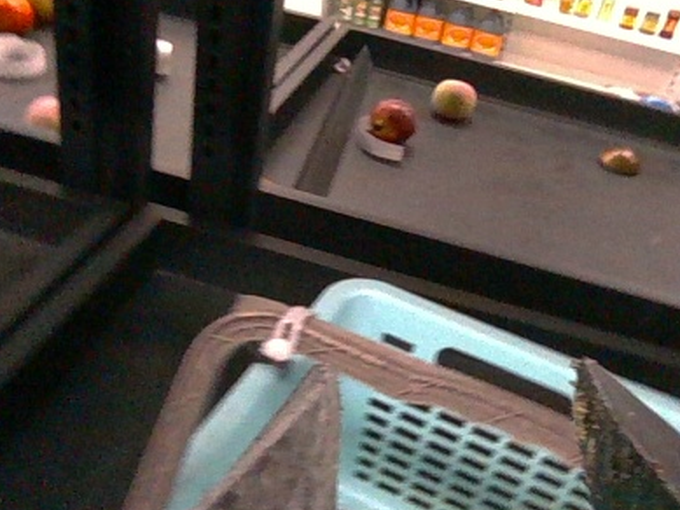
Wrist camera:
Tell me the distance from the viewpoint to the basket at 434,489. 55 cm from the camera.
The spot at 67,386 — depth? I'd estimate 65 cm.
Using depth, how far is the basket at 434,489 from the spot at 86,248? 43 cm
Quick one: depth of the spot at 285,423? Estimated at 9 cm.
